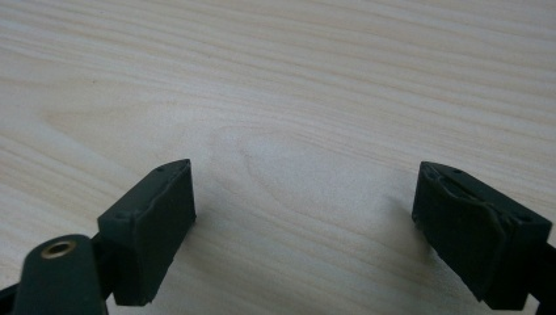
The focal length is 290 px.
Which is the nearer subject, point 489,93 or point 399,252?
point 399,252

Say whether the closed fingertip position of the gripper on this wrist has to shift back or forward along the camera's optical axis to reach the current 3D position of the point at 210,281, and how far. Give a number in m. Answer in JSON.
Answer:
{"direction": "back", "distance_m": 0.020}

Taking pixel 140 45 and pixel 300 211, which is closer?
pixel 300 211

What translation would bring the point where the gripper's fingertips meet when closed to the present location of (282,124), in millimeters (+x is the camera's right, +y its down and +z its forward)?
(-7, -21, 10)

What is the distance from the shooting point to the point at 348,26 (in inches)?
6.01

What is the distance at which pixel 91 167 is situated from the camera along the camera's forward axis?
0.113m

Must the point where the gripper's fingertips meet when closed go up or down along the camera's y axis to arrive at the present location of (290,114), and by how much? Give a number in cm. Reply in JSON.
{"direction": "up", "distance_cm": 2.5}

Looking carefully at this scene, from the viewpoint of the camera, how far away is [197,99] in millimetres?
129

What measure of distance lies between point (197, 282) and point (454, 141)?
0.113m

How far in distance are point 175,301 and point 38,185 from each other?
7.2cm

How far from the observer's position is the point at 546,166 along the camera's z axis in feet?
0.367

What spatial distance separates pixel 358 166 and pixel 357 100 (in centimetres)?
3.3

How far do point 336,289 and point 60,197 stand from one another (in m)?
0.106

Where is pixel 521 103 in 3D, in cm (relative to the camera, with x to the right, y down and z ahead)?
(10.9, -2.4, 12.7)

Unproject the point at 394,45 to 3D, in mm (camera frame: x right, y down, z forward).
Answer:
(60, -57, 145)

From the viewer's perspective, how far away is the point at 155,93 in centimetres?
13.1

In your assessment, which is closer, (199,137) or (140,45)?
(199,137)

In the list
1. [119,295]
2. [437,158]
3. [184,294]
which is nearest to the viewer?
[119,295]

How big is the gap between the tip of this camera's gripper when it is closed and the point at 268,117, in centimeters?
2.9

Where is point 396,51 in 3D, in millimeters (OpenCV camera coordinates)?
(60, -53, 143)

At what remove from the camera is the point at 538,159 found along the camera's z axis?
0.371ft

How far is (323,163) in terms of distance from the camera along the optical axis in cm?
11.3

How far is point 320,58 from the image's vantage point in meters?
0.141

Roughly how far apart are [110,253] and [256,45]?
0.391 feet

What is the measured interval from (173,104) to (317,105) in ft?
0.212

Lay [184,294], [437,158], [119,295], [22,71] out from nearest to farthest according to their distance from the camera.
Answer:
[119,295] → [184,294] → [437,158] → [22,71]

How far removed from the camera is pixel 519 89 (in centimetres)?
13.0
